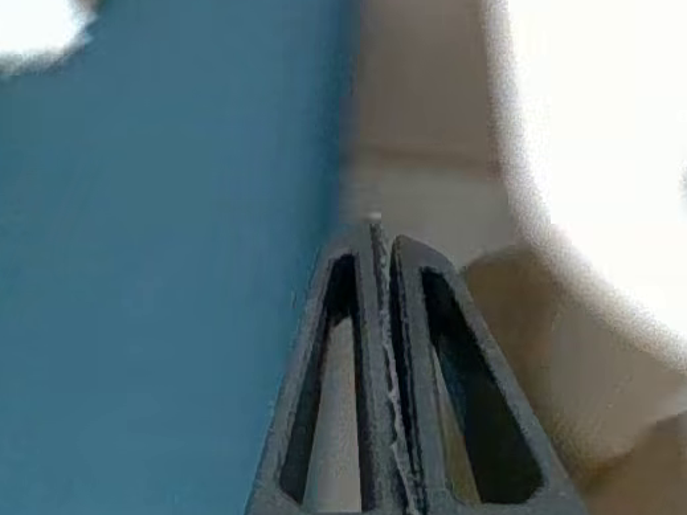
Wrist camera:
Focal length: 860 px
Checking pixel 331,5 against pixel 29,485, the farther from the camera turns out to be pixel 331,5.
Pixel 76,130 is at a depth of 0.96 meters.
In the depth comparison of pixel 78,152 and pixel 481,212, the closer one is pixel 78,152.
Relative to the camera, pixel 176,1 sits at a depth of 1.22 meters.
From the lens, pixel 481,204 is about 1.81 meters away.
